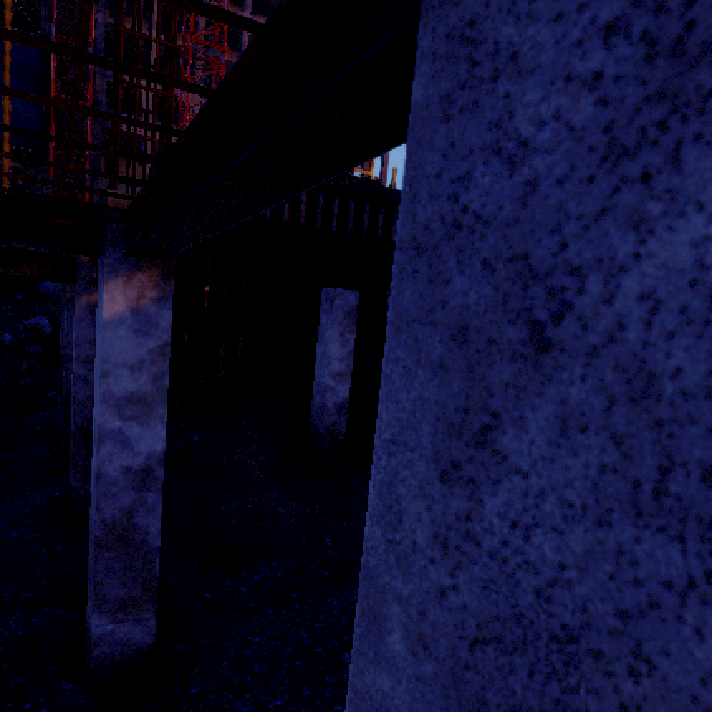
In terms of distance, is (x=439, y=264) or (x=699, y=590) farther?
(x=439, y=264)

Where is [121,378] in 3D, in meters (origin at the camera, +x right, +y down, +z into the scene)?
(-2.15, 0.22, 4.62)

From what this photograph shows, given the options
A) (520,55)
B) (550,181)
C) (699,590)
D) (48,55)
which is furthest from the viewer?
(48,55)

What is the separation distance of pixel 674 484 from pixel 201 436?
40.7ft

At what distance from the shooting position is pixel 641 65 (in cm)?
50

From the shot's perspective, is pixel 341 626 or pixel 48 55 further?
pixel 48 55

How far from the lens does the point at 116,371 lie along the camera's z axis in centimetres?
460

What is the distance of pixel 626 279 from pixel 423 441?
12.0 inches

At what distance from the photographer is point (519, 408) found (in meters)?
0.56

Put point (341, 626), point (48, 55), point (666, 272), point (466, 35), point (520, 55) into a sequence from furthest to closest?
1. point (48, 55)
2. point (341, 626)
3. point (466, 35)
4. point (520, 55)
5. point (666, 272)

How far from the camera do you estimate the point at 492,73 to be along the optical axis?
646 millimetres

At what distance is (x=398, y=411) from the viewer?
2.43ft

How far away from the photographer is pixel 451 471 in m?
0.64

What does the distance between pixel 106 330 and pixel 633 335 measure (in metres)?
4.76

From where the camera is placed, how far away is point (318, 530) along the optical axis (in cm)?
944

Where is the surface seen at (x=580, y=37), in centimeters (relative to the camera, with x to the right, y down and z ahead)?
(20, -29, 55)

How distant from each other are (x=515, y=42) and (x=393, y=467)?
513mm

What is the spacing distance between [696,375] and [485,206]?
0.30 meters

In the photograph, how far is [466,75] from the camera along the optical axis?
2.24 ft

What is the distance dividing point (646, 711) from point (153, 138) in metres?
5.23

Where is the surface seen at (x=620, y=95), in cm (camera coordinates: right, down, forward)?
(22, -22, 51)

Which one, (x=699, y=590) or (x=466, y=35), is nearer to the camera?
(x=699, y=590)

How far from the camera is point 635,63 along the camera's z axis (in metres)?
0.50
